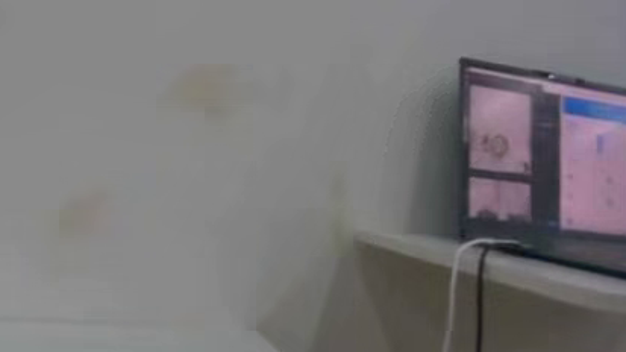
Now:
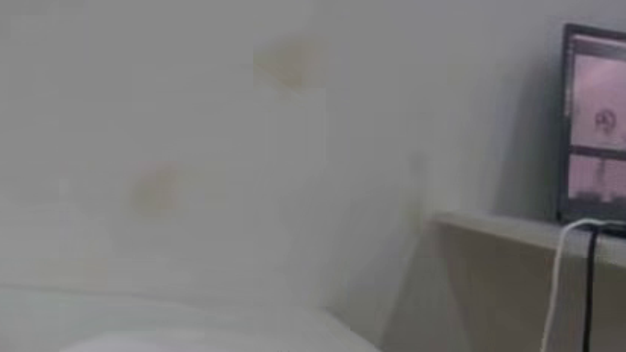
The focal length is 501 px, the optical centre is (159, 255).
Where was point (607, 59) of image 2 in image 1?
[498, 90]
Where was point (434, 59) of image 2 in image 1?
[345, 88]
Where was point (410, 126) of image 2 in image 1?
[325, 151]
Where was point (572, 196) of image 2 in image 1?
[472, 215]
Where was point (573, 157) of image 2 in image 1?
[473, 179]
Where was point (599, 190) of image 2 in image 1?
[496, 209]
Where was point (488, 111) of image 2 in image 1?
[397, 136]
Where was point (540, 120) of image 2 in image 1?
[444, 145]
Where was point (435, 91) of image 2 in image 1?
[348, 118]
